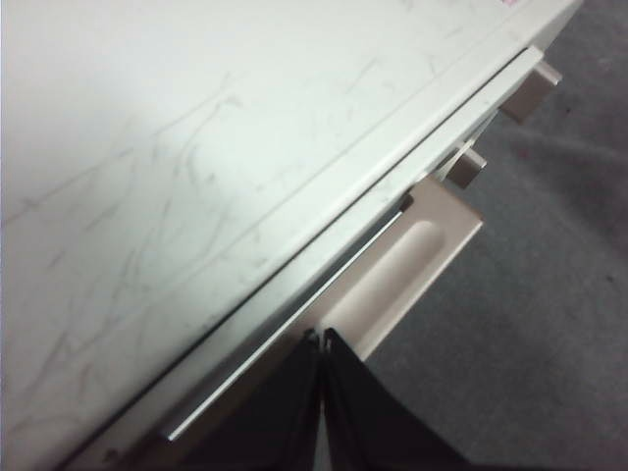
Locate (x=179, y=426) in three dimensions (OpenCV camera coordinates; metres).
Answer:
(-0.034, 0.046, 0.108)

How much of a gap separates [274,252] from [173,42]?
0.08 meters

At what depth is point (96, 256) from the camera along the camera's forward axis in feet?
0.38

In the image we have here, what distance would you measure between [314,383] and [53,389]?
59 mm

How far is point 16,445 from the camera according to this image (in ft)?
0.31

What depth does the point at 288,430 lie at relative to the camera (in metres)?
0.07

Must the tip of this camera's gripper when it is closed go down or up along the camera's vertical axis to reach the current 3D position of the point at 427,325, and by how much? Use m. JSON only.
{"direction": "down", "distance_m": 0.038}

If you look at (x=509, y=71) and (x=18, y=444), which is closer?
(x=18, y=444)

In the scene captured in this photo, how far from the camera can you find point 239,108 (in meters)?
0.14

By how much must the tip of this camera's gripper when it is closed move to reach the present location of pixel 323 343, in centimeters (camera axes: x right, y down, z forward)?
(-0.1, -0.2, -1.0)

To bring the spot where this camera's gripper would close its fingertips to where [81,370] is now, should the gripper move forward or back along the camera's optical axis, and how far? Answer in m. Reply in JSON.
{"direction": "back", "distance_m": 0.020}

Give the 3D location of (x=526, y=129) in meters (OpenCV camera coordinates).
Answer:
(0.200, -0.105, 0.437)

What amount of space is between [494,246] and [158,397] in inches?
12.79

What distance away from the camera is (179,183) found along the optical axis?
127 millimetres

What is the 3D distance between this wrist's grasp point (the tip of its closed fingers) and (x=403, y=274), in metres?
0.03

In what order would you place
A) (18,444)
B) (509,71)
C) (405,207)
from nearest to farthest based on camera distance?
(18,444), (405,207), (509,71)

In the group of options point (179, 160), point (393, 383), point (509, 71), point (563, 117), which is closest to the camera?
point (179, 160)

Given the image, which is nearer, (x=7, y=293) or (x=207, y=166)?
(x=7, y=293)

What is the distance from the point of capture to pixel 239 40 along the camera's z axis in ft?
0.50

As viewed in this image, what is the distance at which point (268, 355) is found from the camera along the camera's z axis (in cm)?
12.0

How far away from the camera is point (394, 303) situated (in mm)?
133

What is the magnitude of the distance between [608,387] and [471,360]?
109mm

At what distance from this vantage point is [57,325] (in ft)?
0.35

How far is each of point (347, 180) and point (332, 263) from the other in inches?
1.03

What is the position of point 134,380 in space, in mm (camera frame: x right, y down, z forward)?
(-44, 34, 105)

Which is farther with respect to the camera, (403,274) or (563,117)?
(563,117)
